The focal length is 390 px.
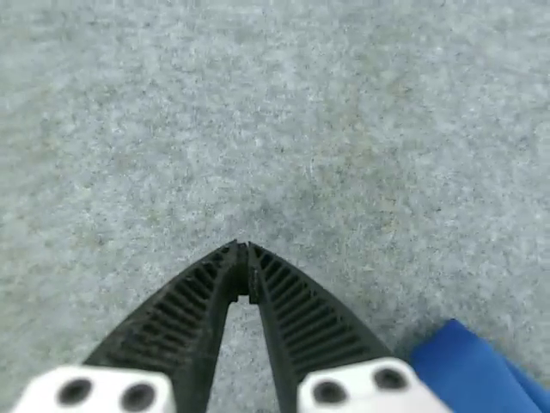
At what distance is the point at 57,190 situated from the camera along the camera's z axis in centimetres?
17.8

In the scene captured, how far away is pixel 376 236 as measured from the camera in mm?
191

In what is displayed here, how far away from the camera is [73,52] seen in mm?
187

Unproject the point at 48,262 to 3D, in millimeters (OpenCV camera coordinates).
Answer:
(-98, 28, 174)

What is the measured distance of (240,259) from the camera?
0.411 feet

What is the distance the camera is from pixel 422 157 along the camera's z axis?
199mm

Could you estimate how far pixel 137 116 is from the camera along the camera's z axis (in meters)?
0.186

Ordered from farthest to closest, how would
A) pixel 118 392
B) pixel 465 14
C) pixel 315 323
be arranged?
pixel 465 14 > pixel 315 323 > pixel 118 392

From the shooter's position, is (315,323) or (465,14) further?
(465,14)

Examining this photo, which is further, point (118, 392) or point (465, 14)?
point (465, 14)

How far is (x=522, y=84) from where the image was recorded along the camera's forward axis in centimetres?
21.2

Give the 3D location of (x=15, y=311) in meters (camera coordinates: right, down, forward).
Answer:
(-0.110, 0.048, 0.170)

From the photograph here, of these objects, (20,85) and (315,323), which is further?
(20,85)

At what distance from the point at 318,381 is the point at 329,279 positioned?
4.39 inches

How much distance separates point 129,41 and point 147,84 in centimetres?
2.3

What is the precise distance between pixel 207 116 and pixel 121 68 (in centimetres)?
4.7

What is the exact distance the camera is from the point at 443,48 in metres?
0.209

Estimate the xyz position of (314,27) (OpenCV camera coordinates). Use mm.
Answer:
(23, -89, 202)

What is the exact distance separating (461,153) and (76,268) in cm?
19.5

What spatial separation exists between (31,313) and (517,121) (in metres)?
0.255

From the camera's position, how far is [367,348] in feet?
0.286

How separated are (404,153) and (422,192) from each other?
0.021m

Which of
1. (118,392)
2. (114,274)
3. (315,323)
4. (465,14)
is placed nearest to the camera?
(118,392)
